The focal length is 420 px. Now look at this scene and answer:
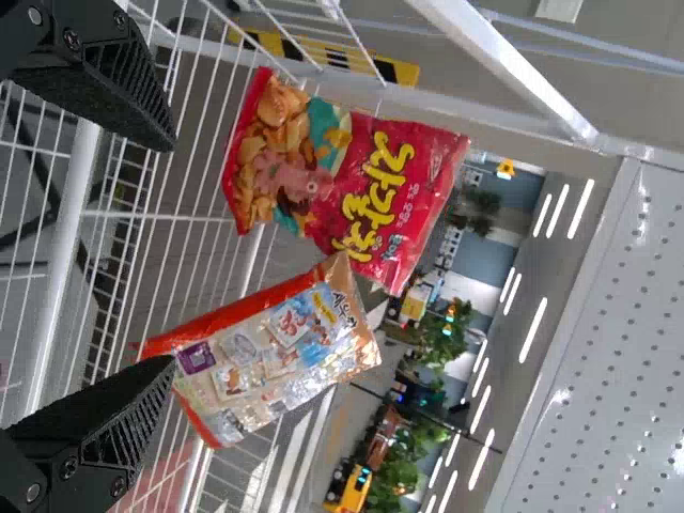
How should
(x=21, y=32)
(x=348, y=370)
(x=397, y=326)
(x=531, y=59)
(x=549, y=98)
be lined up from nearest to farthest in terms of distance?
(x=21, y=32)
(x=549, y=98)
(x=348, y=370)
(x=531, y=59)
(x=397, y=326)

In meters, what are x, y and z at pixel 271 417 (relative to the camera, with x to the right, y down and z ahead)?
(-0.075, 0.179, 0.453)

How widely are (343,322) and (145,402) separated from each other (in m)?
0.300

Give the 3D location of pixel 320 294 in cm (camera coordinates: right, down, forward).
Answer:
(-2.0, 4.0, 40.4)

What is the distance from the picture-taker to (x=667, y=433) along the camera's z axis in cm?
38.8

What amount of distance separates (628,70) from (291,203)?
1.315m

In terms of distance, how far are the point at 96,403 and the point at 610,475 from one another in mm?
469

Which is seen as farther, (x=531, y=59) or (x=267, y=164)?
(x=531, y=59)

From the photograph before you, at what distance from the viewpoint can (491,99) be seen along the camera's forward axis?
135.9cm

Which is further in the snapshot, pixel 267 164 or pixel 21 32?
pixel 267 164

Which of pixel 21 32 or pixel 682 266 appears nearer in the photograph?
pixel 21 32

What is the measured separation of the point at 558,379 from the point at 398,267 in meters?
0.193

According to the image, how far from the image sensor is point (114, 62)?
123 mm

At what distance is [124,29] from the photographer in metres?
0.124

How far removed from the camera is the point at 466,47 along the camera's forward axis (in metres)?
0.268

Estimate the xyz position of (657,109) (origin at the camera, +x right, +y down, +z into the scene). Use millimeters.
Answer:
(923, -417, 1212)

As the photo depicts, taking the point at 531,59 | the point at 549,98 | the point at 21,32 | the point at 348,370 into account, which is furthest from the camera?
the point at 531,59

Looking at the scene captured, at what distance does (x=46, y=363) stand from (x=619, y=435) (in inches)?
19.46

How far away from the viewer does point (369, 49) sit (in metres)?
1.489

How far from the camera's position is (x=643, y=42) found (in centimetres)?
121.7

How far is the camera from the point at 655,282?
0.383 meters

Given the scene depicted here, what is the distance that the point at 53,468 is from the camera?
96 mm

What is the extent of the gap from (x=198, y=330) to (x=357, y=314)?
0.519ft
